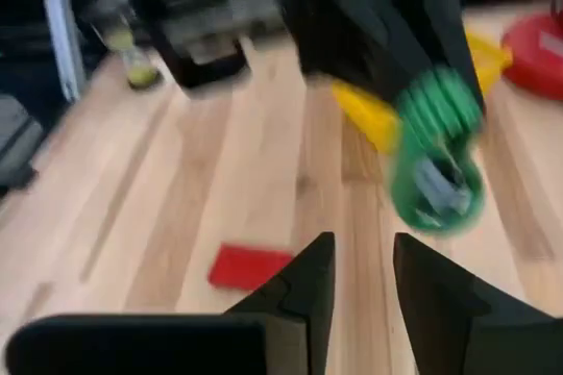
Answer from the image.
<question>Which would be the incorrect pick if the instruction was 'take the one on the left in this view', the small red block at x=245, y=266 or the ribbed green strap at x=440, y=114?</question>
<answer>the ribbed green strap</answer>
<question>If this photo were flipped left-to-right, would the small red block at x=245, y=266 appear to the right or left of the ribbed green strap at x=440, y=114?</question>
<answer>right</answer>
